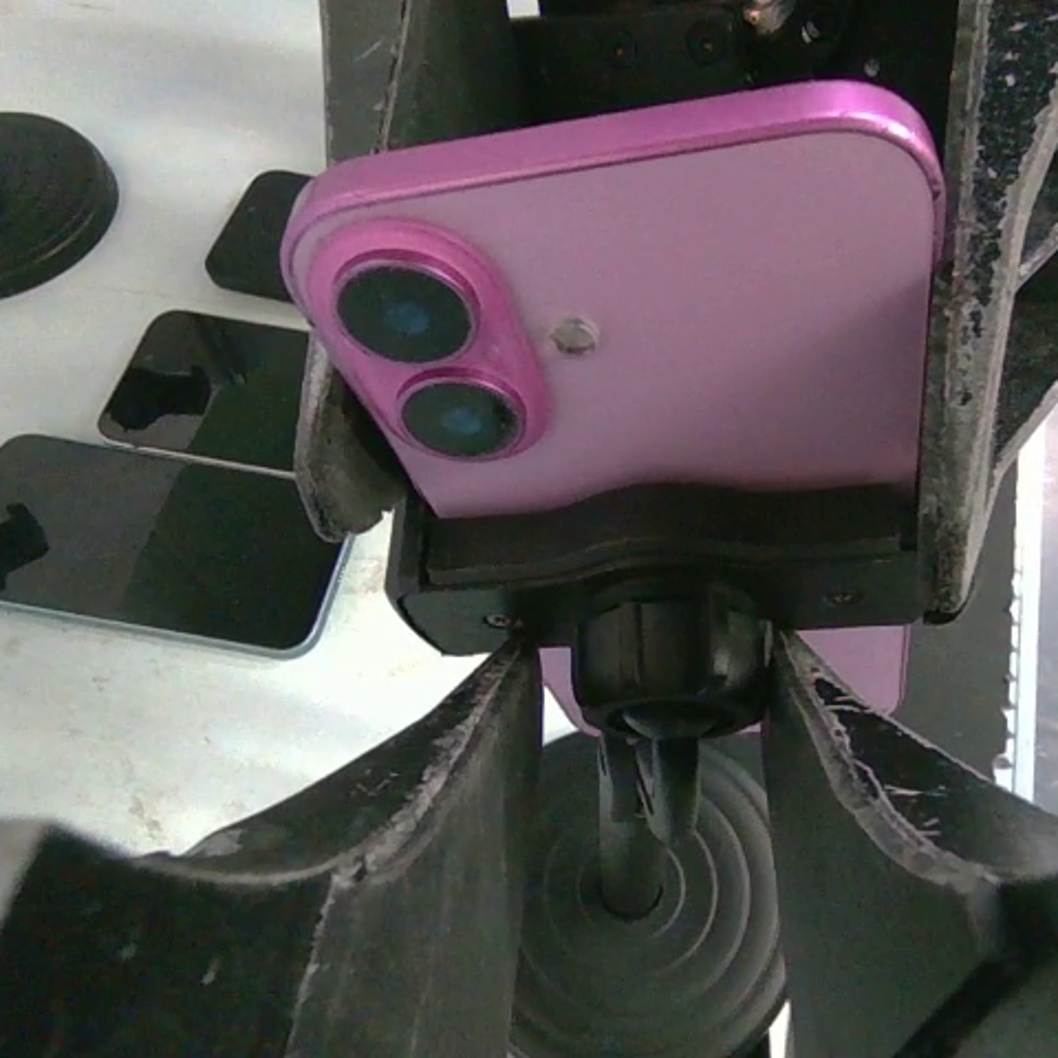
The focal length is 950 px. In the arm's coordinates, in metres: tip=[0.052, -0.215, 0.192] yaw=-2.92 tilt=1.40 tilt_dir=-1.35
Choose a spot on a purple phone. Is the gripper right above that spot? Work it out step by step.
Purple phone: pixel (613, 296)
Where the gripper would land: (641, 643)
Error right in the image ~ -0.005 m
Error up in the image ~ 0.014 m
Image right, in the arm's axes = (cos(yaw), sin(yaw)) = (cos(-2.92), sin(-2.92)) = (-0.976, -0.220)
Image up, in the arm's axes = (-sin(yaw), cos(yaw)) = (0.220, -0.976)
Move = error right * image right + error up * image up = -0.005 * (-0.976, -0.220) + 0.014 * (0.220, -0.976) = (0.008, -0.013) m
Goal = tip + move = (0.052, -0.215) + (0.008, -0.013) = (0.060, -0.228) m
Length of the move = sqrt(0.008**2 + (-0.013)**2) = 0.015 m
Lined up (within 0.02 m)? 0.015 < 0.02, so yes
